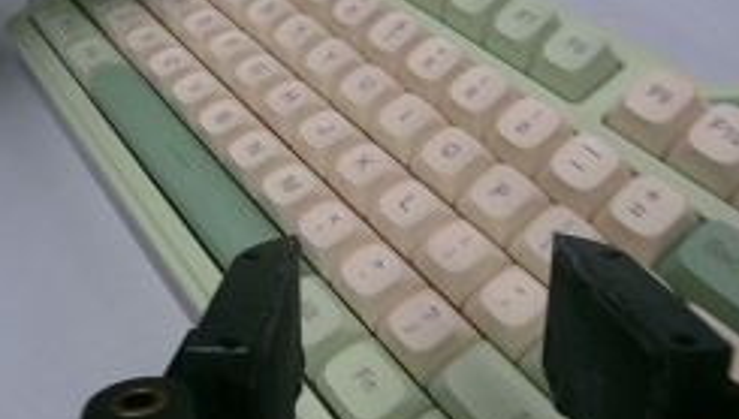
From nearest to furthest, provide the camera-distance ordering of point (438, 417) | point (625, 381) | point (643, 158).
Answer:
point (625, 381) < point (438, 417) < point (643, 158)

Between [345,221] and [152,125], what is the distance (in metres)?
0.078

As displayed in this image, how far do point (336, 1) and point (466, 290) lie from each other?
0.391 feet

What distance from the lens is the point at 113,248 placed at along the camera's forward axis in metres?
0.216

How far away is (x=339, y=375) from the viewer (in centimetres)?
14.4

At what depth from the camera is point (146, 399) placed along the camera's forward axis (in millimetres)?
69

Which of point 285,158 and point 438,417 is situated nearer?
point 438,417

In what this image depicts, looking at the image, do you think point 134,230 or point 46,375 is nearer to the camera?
point 46,375

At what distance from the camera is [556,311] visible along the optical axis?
9.5 cm

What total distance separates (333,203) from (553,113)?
62mm

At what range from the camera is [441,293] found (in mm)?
157

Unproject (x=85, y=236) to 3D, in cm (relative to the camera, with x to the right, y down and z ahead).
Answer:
(-9.6, 0.9, 22.1)

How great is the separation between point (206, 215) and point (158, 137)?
3.8 cm

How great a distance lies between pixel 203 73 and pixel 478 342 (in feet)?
0.429

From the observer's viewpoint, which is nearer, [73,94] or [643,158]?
[643,158]

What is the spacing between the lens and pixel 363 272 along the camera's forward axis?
0.159m

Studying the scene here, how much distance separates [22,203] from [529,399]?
19.4 centimetres

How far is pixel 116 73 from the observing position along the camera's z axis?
8.98 inches

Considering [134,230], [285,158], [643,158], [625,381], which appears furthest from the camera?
[134,230]

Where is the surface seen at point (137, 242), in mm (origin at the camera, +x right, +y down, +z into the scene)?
(-77, 11, 216)

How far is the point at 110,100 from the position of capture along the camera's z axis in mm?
221

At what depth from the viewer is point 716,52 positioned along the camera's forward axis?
0.224 meters

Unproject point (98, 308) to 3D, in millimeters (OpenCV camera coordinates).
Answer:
(-84, 31, 202)
